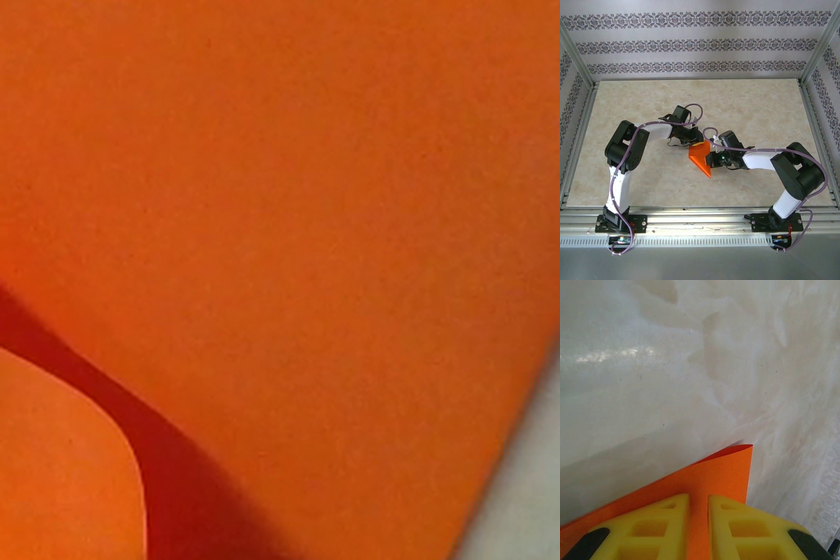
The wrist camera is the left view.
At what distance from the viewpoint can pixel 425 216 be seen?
0.299ft

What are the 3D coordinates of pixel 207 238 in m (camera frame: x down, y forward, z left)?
(-0.004, 0.099, 0.007)

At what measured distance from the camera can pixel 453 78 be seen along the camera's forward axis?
0.090m

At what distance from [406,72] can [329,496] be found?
0.039 meters

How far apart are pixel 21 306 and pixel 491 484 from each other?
0.168 ft

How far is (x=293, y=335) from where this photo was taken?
0.096m

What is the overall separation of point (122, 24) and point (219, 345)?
3.5cm

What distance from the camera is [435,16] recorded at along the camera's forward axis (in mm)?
90

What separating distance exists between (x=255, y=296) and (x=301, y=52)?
0.023m

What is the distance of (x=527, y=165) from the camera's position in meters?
0.088

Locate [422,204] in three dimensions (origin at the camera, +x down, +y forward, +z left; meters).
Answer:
(-0.007, 0.091, -0.012)

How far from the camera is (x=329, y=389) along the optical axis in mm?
95

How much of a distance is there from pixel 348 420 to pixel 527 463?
16 mm

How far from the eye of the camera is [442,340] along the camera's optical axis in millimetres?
91

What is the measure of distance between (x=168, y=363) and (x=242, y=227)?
1.6 cm

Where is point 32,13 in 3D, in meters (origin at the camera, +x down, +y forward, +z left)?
(-0.029, 0.108, 0.027)

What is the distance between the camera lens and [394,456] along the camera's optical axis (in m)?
0.093

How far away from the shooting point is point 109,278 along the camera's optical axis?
4.08 inches
